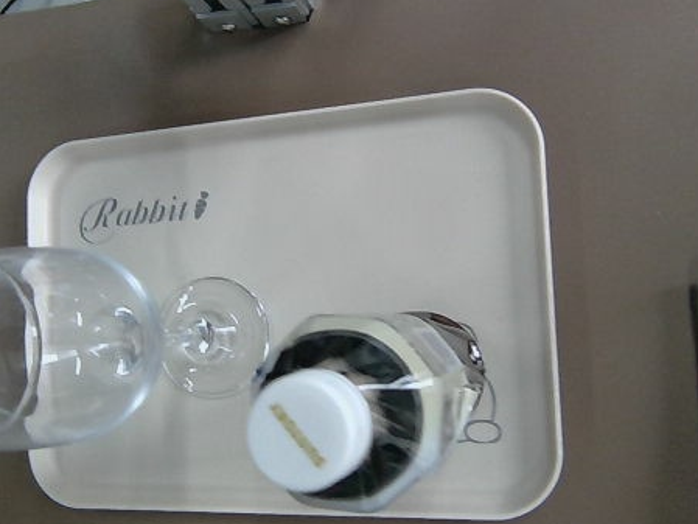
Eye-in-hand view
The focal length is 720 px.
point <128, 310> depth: 27.7 cm
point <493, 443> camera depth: 37.1 cm
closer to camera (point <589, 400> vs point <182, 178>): Point <589, 400>
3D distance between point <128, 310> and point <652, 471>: 26.0 cm
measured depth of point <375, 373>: 21.1 cm
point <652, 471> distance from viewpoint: 35.4 cm
